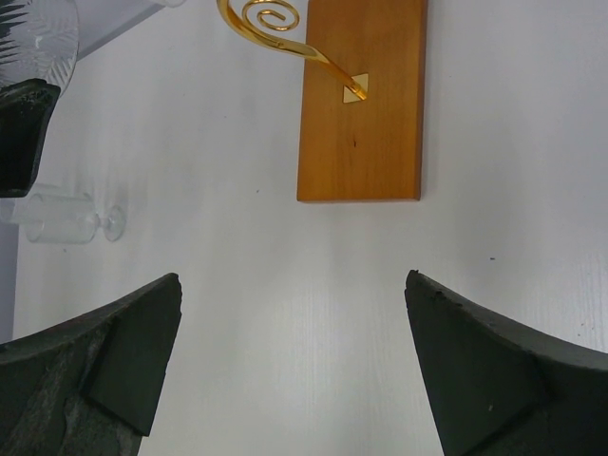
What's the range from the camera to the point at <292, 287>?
0.40 metres or so.
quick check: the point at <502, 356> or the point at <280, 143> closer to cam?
The nearer one is the point at <502, 356>.
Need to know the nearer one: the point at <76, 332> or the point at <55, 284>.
Looks like the point at <76, 332>.
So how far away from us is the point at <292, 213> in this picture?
That's 0.40 metres.
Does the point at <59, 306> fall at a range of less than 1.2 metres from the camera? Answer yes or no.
yes
